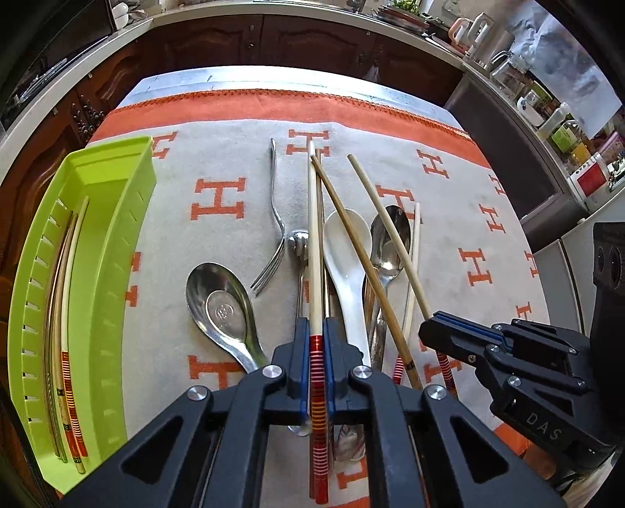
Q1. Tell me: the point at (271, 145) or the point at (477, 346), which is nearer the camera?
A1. the point at (477, 346)

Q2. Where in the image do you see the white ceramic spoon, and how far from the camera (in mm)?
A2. (348, 254), 182 mm

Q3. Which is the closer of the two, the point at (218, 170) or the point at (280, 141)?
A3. the point at (218, 170)

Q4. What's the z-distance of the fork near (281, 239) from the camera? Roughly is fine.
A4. 185 mm

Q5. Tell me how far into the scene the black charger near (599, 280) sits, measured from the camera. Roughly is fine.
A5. I don't see any black charger in this image.

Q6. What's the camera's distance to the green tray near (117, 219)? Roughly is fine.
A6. 120 mm

